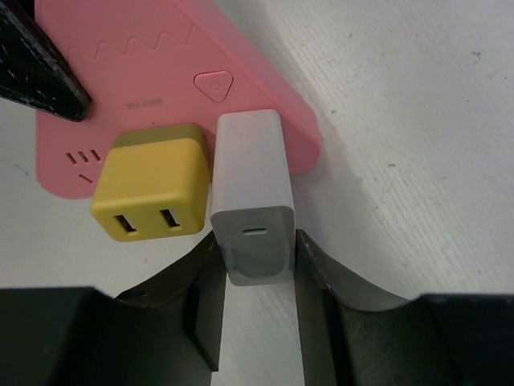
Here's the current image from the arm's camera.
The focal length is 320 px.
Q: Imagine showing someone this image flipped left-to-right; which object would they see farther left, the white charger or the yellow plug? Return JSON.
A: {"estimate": "the white charger"}
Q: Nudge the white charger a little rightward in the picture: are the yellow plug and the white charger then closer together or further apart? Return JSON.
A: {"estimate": "further apart"}
